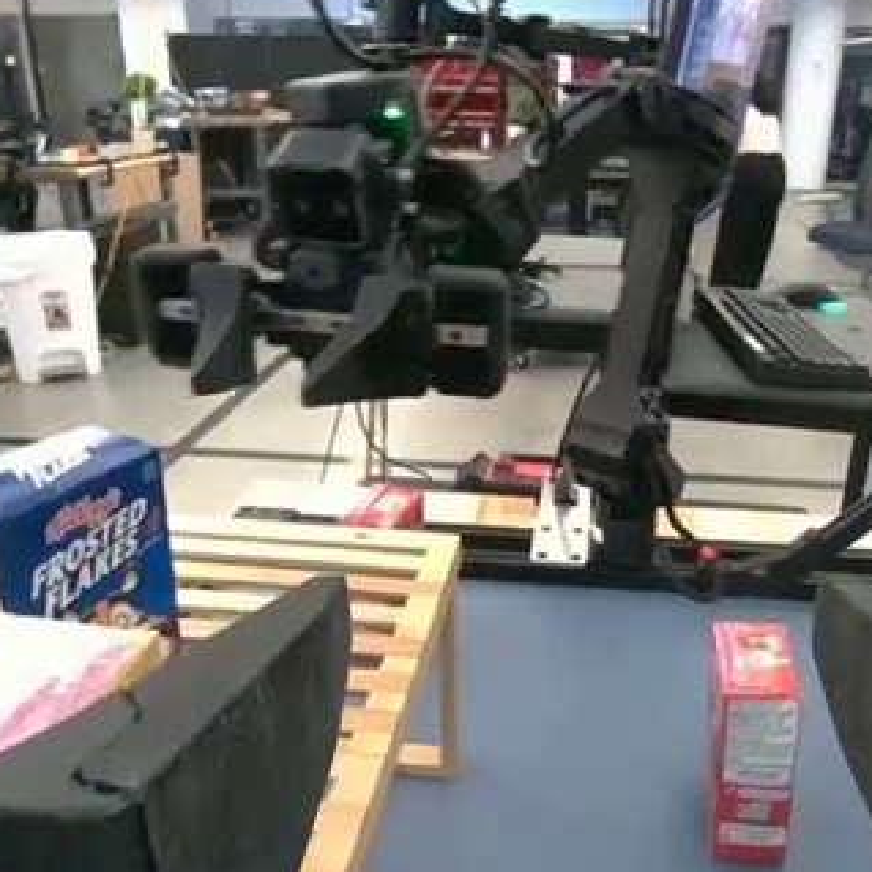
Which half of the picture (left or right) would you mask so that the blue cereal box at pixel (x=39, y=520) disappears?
Left
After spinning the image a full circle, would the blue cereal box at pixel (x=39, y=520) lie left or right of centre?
Left
